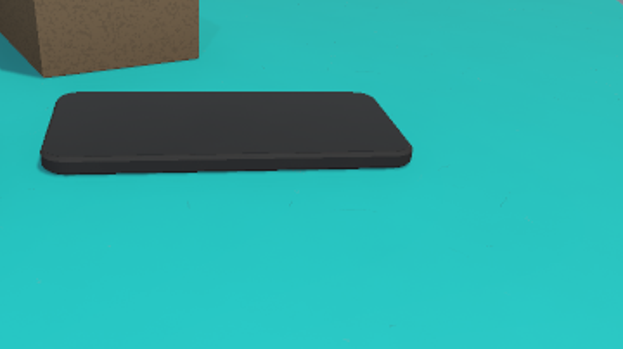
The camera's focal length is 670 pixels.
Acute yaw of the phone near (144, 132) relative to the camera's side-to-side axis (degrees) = 12
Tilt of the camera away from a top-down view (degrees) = 63
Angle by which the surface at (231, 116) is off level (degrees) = 0
